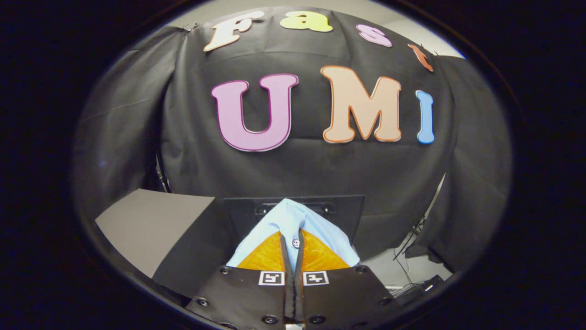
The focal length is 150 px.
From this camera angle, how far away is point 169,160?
18.35 inches

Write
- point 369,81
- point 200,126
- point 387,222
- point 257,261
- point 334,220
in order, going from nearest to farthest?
1. point 257,261
2. point 334,220
3. point 369,81
4. point 200,126
5. point 387,222

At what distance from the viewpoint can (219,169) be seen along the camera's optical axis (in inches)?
20.52

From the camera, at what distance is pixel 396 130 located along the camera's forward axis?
46.1 cm

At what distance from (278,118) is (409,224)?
3.265 feet

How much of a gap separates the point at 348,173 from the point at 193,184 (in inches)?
25.02

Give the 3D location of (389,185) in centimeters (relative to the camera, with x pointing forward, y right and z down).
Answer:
(55.4, 40.3, 7.2)

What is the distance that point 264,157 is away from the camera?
504 mm

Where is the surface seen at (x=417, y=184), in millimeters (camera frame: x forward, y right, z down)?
(560, 606, 78)

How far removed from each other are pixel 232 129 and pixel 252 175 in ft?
0.671

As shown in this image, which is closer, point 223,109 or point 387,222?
point 223,109

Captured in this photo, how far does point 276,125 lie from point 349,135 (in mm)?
247

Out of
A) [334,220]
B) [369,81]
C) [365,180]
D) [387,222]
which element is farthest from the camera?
[387,222]

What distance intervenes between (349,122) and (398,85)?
30.7 centimetres

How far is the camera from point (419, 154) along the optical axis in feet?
1.657

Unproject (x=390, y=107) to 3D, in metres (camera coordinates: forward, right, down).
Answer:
(0.424, 0.350, -0.269)

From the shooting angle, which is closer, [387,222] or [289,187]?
[289,187]

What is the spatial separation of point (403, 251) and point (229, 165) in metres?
1.843

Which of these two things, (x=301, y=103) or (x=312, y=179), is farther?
(x=312, y=179)

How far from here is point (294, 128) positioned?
18.22 inches

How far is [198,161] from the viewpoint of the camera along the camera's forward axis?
19.90 inches

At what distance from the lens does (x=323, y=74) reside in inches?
15.04

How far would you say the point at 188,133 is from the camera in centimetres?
45.1
